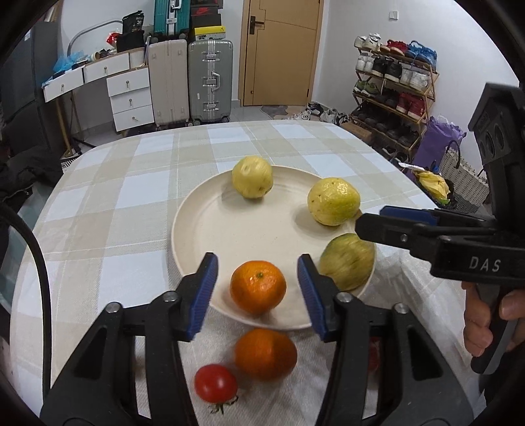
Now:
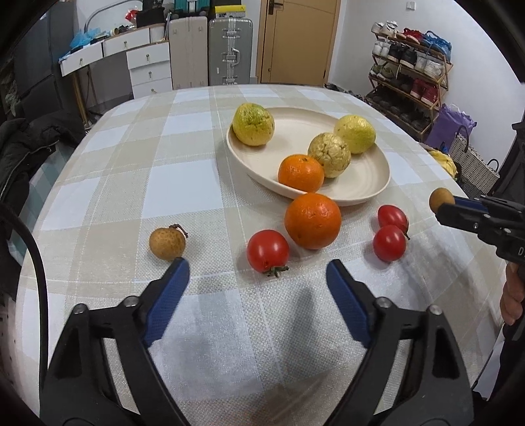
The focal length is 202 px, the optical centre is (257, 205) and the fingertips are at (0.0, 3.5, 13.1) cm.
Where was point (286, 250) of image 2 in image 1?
[232, 384]
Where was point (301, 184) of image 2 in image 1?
[254, 308]
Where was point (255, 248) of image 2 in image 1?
[200, 384]
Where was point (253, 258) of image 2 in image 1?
[199, 392]
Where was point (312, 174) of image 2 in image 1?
[267, 293]
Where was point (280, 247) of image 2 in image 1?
[226, 382]
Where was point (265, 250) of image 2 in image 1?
[209, 388]
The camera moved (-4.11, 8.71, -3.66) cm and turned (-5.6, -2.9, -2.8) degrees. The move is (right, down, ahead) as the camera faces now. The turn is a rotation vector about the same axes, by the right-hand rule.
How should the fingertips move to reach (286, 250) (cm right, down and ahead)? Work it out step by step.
Match in image 1: (232, 384)
Lens distortion: too large to triangulate
Estimated depth ≈ 14.9 cm
Right of the camera = (x - centre x) × depth / focal length = (286 - 257) × 14.9 / 202 = 2.1 cm
Down from the camera = (y - centre y) × depth / focal length = (250 - 205) × 14.9 / 202 = 3.3 cm
From the fingertips = (right, down, depth) - fingertips = (2.1, 3.3, 14.9) - (0.0, 3.5, 13.1) = (2.1, -0.2, 1.8) cm
Between the fingers? no
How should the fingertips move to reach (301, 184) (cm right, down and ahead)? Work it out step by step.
Match in image 1: (254, 308)
Lens distortion: too large to triangulate
Estimated depth ≈ 19.4 cm
Right of the camera = (x - centre x) × depth / focal length = (301 - 257) × 19.4 / 202 = 4.2 cm
Down from the camera = (y - centre y) × depth / focal length = (184 - 205) × 19.4 / 202 = -2.0 cm
From the fingertips = (right, down, depth) - fingertips = (4.2, -2.0, 19.4) - (0.0, 3.5, 13.1) = (4.2, -5.5, 6.3) cm
Between the fingers? no
